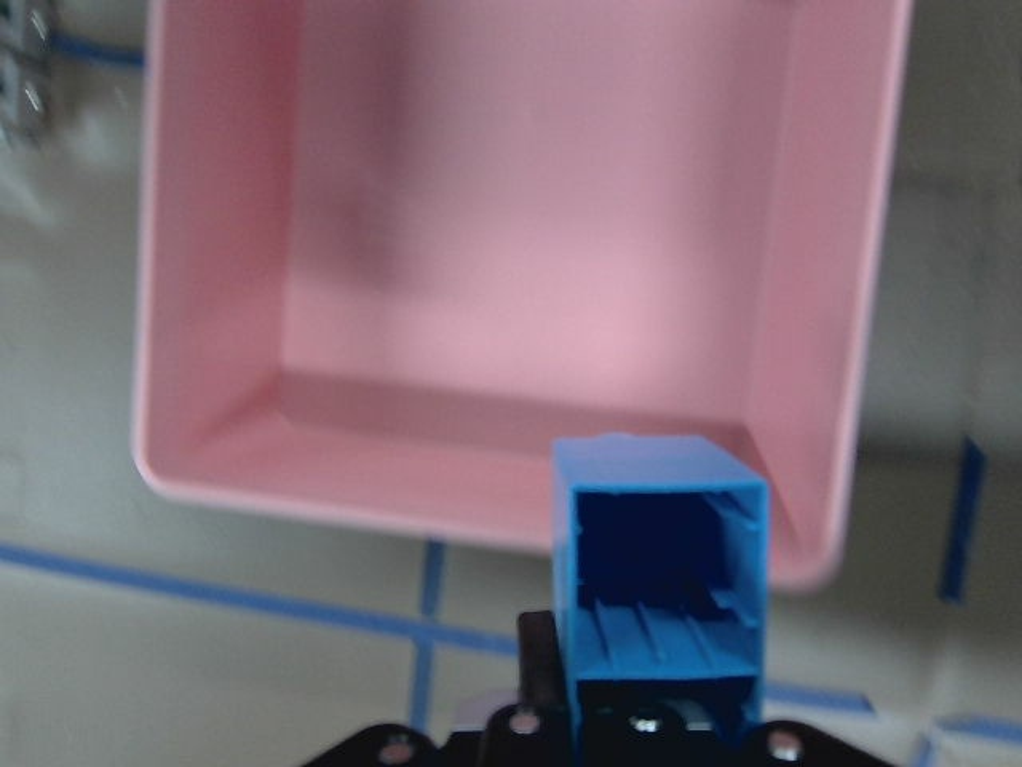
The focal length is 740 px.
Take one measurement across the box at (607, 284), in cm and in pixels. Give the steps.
True span ≈ 24.9 cm
Edges: (140, 263), (872, 296)
Span in the image = √((872 − 140)² + (296 − 263)²) = 733 px
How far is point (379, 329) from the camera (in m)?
0.352
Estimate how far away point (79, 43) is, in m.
0.354
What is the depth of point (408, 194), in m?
0.345
